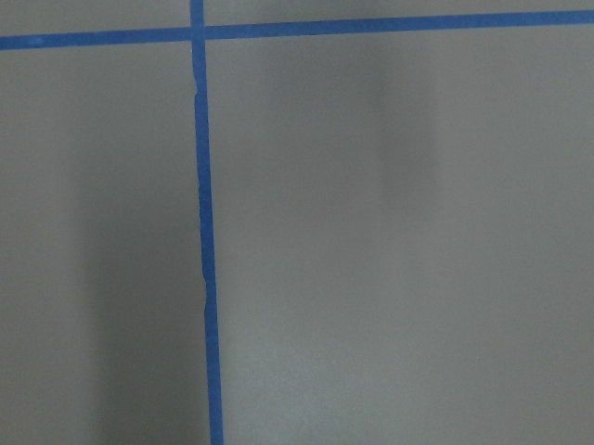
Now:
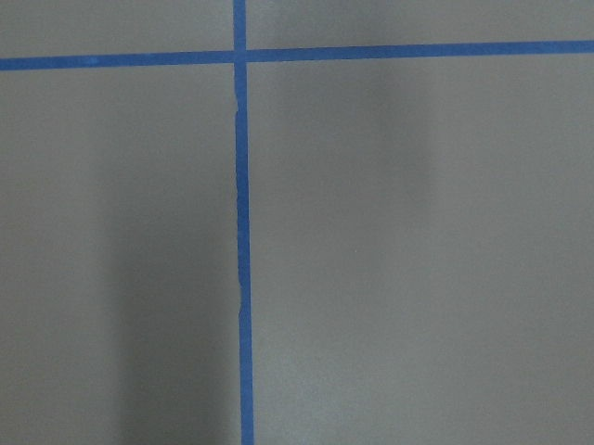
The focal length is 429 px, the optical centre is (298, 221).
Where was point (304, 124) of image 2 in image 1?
[269, 107]
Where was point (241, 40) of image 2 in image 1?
[198, 15]
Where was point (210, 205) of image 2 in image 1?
[170, 196]
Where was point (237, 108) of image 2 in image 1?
[196, 91]
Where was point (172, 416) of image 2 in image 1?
[137, 418]
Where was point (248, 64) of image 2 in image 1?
[206, 42]
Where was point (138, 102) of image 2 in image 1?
[89, 86]
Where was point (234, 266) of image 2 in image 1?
[197, 260]
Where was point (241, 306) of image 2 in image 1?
[207, 302]
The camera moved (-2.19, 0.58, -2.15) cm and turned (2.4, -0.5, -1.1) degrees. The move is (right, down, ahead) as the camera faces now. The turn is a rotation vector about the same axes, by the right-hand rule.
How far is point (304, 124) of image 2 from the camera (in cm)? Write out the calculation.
Same point in image 1: (269, 107)
Lens distortion: small
With the camera's turn undone = (269, 107) rotated by (-2.4, 0.5, 1.1) degrees = (275, 126)
Parallax in x = 275 - 304 = -29 px
Pixels from centre = 275 - 298 = -23 px
Depth = (focal length × move right - pixels from centre × move ahead) / parallax = (429 × (-2.19) - (-23) × (-2.15)) / (-29) = (-939.51 - 49.45) / (-29) = -988.96 / (-29) = 34.1 cm
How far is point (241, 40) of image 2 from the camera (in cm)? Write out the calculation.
Same point in image 1: (198, 15)
Lens distortion: small
With the camera's turn undone = (198, 15) rotated by (-2.4, 0.5, 1.1) degrees = (208, 35)
Parallax in x = 208 - 241 = -33 px
Pixels from centre = 208 - 298 = -90 px
Depth = (focal length × move right - pixels from centre × move ahead) / parallax = (429 × (-2.19) - (-90) × (-2.15)) / (-33) = (-939.51 - 193.5) / (-33) = -1133.01 / (-33) = 34.3 cm
